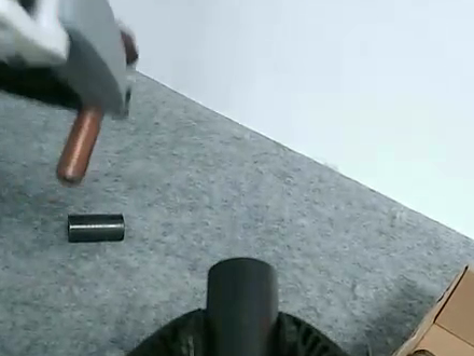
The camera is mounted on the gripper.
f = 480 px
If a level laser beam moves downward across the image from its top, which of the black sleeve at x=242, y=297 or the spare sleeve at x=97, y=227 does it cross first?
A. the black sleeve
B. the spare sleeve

B

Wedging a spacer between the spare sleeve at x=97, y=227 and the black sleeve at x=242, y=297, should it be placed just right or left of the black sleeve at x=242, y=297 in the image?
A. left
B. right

A

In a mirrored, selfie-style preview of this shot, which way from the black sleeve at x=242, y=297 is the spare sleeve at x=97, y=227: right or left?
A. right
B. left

A

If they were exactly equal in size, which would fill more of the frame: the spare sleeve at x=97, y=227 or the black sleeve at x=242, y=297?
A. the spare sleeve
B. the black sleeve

B

